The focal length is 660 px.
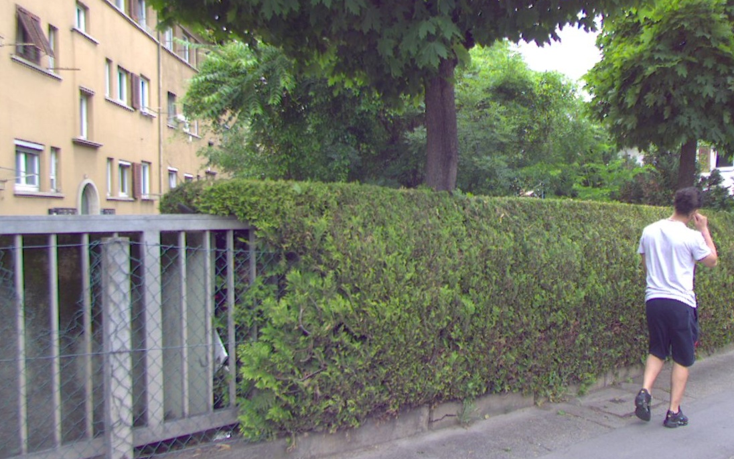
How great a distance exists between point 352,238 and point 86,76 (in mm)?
17630

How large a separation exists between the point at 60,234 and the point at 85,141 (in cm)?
1711

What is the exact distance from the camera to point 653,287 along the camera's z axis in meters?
4.87

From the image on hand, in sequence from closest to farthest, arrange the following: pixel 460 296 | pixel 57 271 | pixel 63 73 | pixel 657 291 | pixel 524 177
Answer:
pixel 57 271
pixel 460 296
pixel 657 291
pixel 524 177
pixel 63 73

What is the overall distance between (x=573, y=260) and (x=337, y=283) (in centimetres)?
230

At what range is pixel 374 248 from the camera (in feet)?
12.9

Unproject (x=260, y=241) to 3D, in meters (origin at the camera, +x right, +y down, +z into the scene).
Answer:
(-0.58, 0.06, 3.72)

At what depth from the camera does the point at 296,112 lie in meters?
13.0

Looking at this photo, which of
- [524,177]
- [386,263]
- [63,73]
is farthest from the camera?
[63,73]

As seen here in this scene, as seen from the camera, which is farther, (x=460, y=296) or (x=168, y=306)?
(x=460, y=296)

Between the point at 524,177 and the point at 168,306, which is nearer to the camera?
the point at 168,306

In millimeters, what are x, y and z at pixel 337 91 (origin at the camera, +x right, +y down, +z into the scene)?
(-226, -1032, 5194)

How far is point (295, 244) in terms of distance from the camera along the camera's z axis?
371cm

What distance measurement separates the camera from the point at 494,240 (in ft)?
15.4

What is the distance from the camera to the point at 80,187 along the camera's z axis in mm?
18631

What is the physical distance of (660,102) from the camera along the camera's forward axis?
716cm

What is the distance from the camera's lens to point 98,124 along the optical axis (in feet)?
66.2

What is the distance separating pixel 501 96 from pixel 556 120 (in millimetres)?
1157

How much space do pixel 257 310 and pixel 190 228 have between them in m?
0.56

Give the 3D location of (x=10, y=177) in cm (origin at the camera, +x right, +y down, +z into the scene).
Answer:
(-761, -108, 1463)

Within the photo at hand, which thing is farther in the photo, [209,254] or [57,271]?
[209,254]

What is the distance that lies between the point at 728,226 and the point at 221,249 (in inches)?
235

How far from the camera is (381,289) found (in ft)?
12.9
